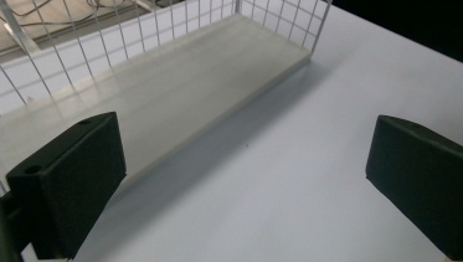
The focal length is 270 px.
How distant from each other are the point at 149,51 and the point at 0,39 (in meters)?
1.57

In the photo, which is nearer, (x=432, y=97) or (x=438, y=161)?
(x=438, y=161)

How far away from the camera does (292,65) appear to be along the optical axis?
37.1cm

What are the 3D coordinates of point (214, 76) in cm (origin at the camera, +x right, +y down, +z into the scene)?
(-2.2, -6.9, 34.2)

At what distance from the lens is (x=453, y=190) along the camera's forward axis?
0.217 feet

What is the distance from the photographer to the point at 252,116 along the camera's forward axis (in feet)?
1.06

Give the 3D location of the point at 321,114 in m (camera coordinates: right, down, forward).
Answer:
(0.113, -0.020, 0.337)

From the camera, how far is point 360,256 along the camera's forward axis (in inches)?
9.04

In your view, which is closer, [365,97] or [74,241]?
[74,241]

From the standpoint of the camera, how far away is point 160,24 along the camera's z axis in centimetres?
43.4

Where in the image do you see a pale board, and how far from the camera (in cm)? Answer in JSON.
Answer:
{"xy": [150, 100], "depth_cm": 30.6}

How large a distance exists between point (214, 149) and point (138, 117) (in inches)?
3.49

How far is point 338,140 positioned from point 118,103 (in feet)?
0.83

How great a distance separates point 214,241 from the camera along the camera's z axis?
0.23m

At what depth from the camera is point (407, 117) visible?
0.35m

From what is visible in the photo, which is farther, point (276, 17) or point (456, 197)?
point (276, 17)

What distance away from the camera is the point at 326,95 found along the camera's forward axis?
361 mm

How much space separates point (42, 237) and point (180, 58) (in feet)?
1.07
